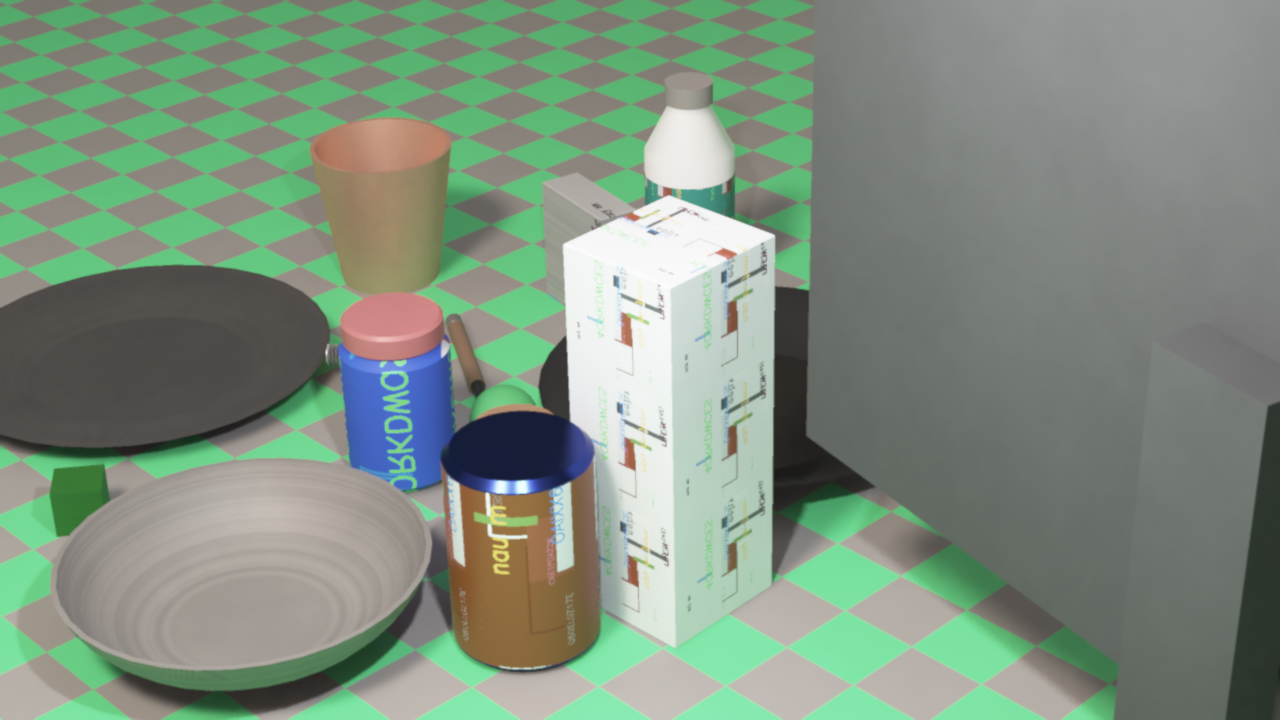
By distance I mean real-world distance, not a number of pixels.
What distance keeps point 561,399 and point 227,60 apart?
26.47 inches

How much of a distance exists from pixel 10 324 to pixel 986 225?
72.9 cm

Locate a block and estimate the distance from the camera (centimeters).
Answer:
(77, 495), 118.6 centimeters

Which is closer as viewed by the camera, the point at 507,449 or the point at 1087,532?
the point at 1087,532

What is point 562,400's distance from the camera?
1.28 meters

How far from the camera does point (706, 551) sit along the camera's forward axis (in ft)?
3.57

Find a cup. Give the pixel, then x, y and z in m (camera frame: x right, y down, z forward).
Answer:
[385,205], at (-0.161, -0.098, 1.399)

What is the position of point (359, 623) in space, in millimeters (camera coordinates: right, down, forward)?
(-141, 132, 1108)

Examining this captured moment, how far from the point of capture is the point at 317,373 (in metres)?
1.35

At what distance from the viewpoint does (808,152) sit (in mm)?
1630

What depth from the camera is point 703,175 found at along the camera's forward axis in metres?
1.36

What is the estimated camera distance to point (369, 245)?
141.8 cm

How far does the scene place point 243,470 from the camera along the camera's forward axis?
46.37 inches

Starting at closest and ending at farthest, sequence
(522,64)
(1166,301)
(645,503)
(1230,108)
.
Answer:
1. (1230,108)
2. (1166,301)
3. (645,503)
4. (522,64)

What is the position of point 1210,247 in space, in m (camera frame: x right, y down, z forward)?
(0.202, -0.040, 0.782)

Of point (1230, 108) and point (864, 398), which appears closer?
point (1230, 108)

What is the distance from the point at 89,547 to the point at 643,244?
33.1 cm

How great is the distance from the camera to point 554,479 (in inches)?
40.68

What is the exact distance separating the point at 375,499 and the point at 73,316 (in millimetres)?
345
